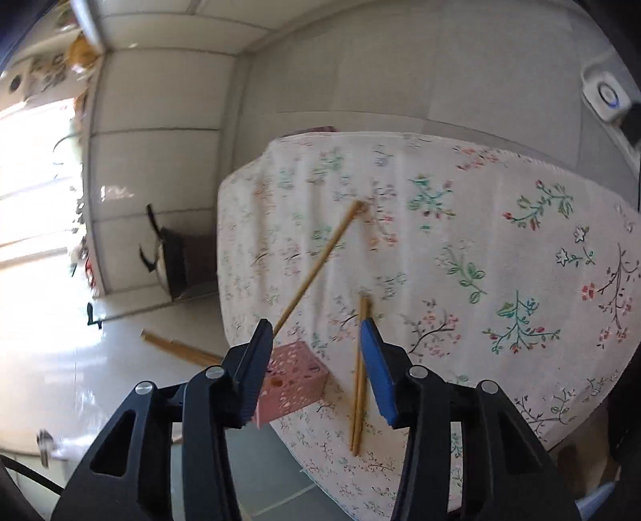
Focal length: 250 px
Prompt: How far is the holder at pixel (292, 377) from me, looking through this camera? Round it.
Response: 0.28 metres.

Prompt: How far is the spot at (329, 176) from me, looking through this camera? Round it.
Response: 0.24 metres.

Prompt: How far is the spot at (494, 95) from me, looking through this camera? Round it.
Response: 0.26 metres.

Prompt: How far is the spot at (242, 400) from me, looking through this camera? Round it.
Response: 0.07 metres.

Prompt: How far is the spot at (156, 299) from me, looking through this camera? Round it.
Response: 1.06 metres.

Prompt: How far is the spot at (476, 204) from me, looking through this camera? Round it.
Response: 0.14 metres.

